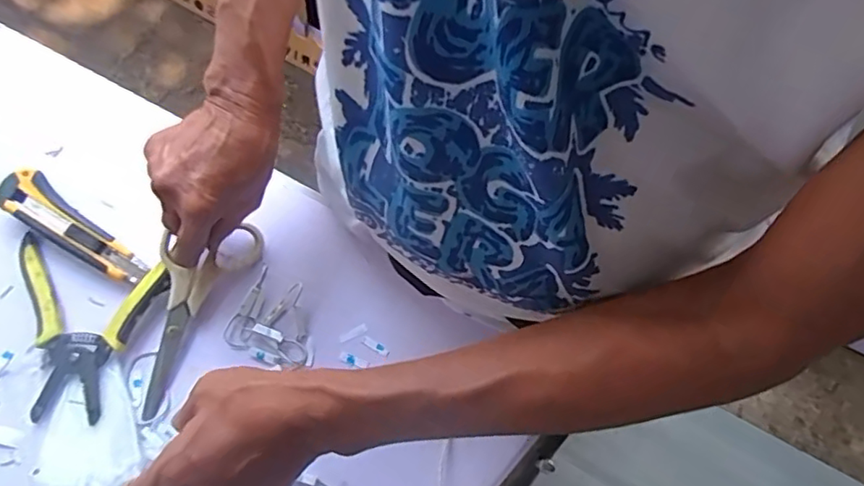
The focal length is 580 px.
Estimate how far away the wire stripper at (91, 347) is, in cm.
48.0
